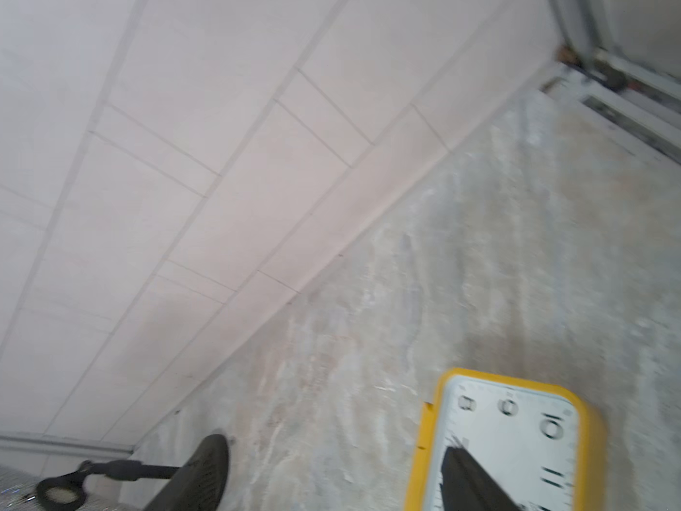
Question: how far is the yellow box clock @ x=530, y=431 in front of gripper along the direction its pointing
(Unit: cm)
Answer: 8.1 cm

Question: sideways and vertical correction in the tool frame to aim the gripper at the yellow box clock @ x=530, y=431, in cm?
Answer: Right by 12.4 cm, down by 8.9 cm

